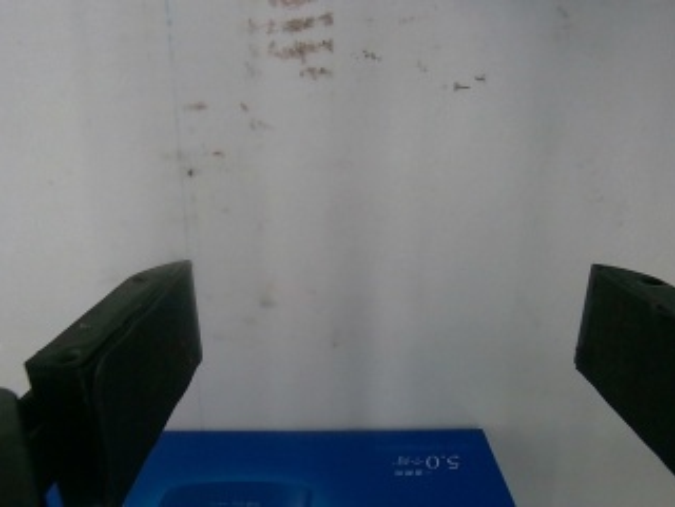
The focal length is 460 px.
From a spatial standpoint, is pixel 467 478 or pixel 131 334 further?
pixel 467 478

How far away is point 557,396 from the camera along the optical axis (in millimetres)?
249

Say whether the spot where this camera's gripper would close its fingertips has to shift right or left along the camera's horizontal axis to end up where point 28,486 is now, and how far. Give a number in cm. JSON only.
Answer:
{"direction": "left", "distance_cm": 4.5}

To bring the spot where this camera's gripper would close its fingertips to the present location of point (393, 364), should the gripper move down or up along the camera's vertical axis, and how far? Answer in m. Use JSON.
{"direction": "down", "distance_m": 0.052}

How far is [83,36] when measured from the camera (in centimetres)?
21.5

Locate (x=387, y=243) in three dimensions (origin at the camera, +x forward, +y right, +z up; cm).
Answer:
(23.3, 2.5, 0.5)

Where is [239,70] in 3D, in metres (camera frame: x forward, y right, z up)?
(0.216, -0.046, 0.086)

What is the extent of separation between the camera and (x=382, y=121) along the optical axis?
22.0 centimetres

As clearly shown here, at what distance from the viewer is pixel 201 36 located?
21.4cm

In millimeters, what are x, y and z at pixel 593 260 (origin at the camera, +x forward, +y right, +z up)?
(232, 131, -4)

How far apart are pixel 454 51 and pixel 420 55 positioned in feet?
0.052

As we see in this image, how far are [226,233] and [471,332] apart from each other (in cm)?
13.8

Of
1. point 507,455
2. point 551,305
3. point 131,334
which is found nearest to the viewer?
point 131,334

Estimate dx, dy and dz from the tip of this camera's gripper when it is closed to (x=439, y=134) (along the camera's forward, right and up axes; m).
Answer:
(0.107, 0.039, 0.065)

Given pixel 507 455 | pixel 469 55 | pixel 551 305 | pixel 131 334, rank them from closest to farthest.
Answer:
pixel 131 334
pixel 469 55
pixel 551 305
pixel 507 455

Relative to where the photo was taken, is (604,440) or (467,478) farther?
(604,440)

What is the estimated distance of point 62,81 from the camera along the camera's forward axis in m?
0.220

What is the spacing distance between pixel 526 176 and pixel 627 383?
0.533 ft

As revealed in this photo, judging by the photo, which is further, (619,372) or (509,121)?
(509,121)

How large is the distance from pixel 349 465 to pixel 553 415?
118 mm

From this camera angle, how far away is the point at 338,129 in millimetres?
221

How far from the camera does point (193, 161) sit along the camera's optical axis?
0.227 metres

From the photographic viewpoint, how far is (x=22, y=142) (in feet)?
0.745

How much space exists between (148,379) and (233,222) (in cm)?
16.5

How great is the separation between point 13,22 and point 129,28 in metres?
0.055

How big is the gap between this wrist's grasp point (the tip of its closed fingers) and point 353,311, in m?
0.130

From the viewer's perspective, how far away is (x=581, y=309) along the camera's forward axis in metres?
0.238
